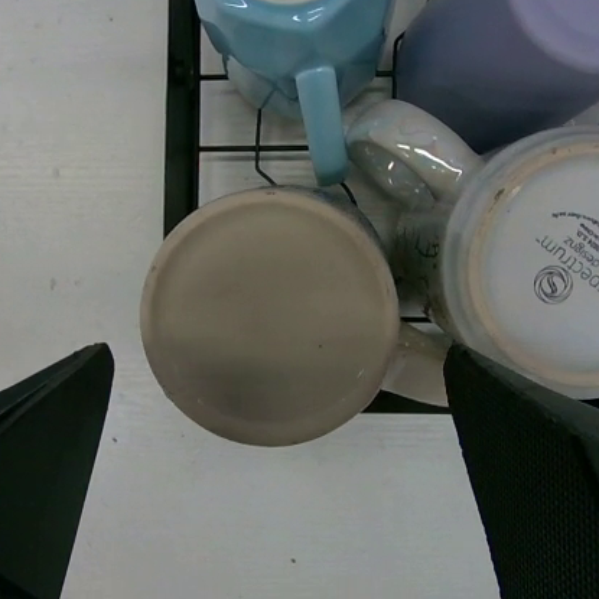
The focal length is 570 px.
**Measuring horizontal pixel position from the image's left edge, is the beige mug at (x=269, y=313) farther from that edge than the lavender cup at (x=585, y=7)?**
no

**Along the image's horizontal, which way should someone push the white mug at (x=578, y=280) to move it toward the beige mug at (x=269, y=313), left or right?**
left

